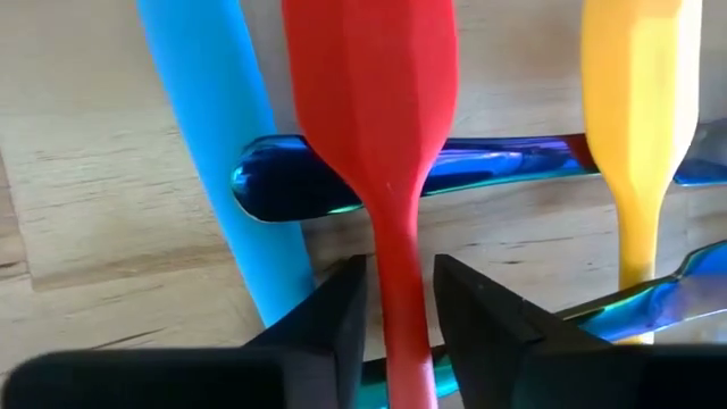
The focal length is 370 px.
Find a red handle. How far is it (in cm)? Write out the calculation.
Pixel: (410, 374)
Edges: (383, 310), (424, 306)
Span in pixels = sqrt((424 - 383)**2 + (310 - 306)**2) = 41 px
Physical span ~ 1.0 cm
Depth = focal length * physical span / span in pixels = 370 * 1.0 / 41 = 9.0 cm
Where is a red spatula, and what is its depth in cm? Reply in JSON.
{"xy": [372, 47], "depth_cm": 7.8}
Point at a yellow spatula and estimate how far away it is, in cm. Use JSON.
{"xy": [640, 46], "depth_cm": 9.4}
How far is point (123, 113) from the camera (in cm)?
9.3
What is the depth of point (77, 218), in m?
0.093
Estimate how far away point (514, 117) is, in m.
0.119
